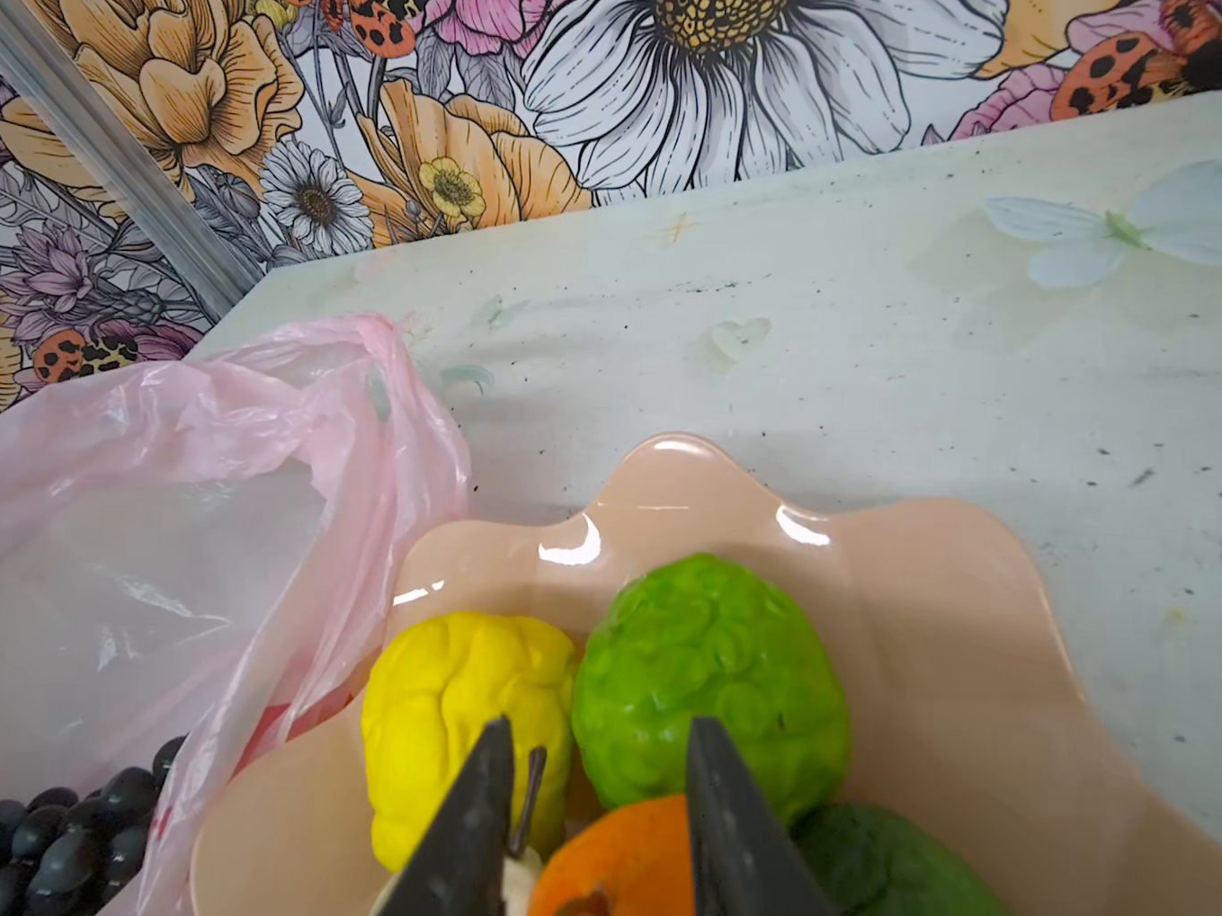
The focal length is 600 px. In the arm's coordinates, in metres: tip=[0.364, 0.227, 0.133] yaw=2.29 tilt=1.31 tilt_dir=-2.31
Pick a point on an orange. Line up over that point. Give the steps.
Orange: pixel (623, 855)
Spot straight below the gripper: (649, 814)
Error right in the picture: about -0.005 m
Error up in the picture: about -0.007 m
Picture right, in the arm's axes = (cos(yaw), sin(yaw)) = (cos(2.29), sin(2.29)) = (-0.659, 0.752)
Picture up, in the arm's axes = (-sin(yaw), cos(yaw)) = (-0.752, -0.659)
Move = error right * picture right + error up * picture up = -0.005 * (-0.659, 0.752) + (-0.007) * (-0.752, -0.659) = (0.009, 0.001) m
Goal = tip + move = (0.364, 0.227) + (0.009, 0.001) = (0.373, 0.228) m
Length of the move = sqrt(0.009^2 + 0.001^2) = 0.009 m
Lined up already (within 0.02 m)? 0.009 < 0.02, so yes
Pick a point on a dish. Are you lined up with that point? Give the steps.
Dish: pixel (967, 632)
Spot straight below the gripper: (649, 814)
Error right in the picture: about 0.075 m
Error up in the picture: about 0.043 m
Picture right, in the arm's axes = (cos(yaw), sin(yaw)) = (cos(2.29), sin(2.29)) = (-0.659, 0.752)
Picture up, in the arm's axes = (-sin(yaw), cos(yaw)) = (-0.752, -0.659)
Move = error right * picture right + error up * picture up = 0.075 * (-0.659, 0.752) + 0.043 * (-0.752, -0.659) = (-0.082, 0.028) m
Goal = tip + move = (0.364, 0.227) + (-0.082, 0.028) = (0.282, 0.255) m
Length of the move = sqrt((-0.082)^2 + 0.028^2) = 0.087 m
Lined up (within 0.02 m)? 0.087 >= 0.02, so no
